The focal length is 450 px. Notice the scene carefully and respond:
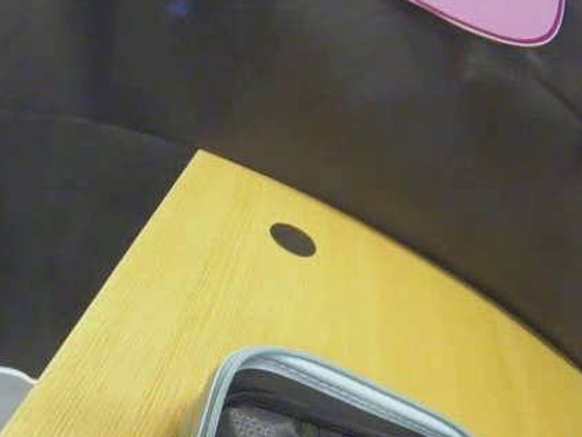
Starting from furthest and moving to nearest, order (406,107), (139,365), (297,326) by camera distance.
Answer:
(406,107), (297,326), (139,365)

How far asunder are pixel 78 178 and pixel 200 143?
166 mm

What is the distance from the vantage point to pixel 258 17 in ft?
1.295

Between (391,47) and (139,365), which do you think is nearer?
(139,365)

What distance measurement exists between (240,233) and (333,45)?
23.7 cm

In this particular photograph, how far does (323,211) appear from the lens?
553 millimetres

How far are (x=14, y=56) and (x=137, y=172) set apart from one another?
22.0 cm

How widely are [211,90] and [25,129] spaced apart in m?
0.222

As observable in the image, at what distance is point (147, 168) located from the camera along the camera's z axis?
0.526m

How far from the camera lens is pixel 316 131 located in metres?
0.497

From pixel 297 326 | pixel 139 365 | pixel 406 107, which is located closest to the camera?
pixel 139 365

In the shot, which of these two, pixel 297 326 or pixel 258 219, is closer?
pixel 297 326

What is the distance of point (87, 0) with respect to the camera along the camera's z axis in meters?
0.360

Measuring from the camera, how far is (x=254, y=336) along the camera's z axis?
0.321 metres

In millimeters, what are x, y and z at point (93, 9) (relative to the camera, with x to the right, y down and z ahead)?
(-156, -243, 366)

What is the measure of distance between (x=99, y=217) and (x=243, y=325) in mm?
334

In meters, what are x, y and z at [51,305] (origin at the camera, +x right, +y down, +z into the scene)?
(-0.400, 0.164, 0.653)

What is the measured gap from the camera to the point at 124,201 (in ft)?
1.795

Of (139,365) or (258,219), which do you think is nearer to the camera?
(139,365)

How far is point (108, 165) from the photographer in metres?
0.512

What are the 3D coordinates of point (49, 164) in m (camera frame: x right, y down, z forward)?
(-0.291, -0.088, 0.494)

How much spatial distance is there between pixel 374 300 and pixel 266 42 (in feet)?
0.983

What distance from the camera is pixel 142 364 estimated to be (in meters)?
0.248
